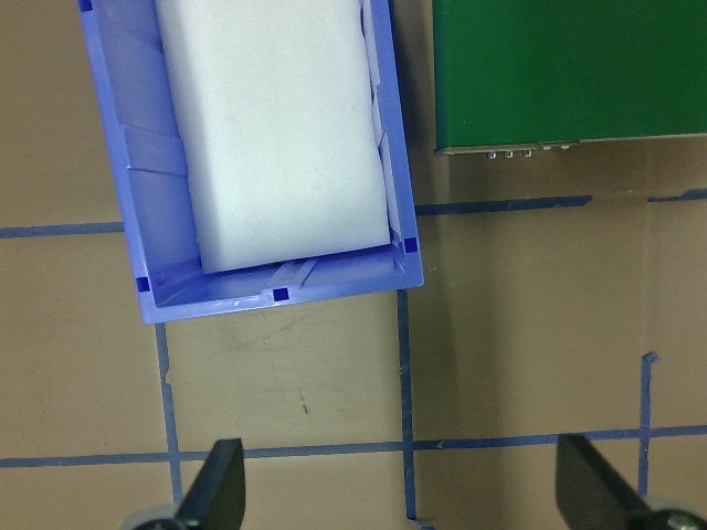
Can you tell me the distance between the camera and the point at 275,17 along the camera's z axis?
43.3 centimetres

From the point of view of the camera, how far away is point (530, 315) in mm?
504

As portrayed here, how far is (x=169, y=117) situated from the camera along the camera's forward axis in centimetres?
43.5

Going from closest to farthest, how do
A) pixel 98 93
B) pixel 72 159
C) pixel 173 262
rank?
pixel 98 93 → pixel 173 262 → pixel 72 159

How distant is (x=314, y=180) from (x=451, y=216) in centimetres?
13.7

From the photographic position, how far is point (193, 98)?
0.441m

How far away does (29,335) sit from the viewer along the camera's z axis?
1.711ft

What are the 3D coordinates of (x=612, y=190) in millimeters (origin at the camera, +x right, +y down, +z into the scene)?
(241, -71, 483)

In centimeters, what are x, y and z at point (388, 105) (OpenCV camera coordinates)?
(2.0, -10.8, 34.3)

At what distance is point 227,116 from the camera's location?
444 millimetres

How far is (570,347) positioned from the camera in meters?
0.508

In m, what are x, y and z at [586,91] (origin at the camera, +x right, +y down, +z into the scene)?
(0.179, -0.137, 0.401)

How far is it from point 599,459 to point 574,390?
429 millimetres

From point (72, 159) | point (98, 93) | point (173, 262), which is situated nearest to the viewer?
point (98, 93)

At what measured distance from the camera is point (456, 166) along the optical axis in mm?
483

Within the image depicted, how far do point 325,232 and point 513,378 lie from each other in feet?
0.790

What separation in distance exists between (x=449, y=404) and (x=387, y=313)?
0.377 feet

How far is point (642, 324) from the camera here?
0.503 meters

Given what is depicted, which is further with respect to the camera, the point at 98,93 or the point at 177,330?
the point at 177,330

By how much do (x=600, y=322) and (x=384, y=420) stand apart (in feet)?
0.773

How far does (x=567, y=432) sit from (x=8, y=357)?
580 mm

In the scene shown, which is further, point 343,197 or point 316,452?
point 316,452

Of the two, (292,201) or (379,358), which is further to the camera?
(379,358)
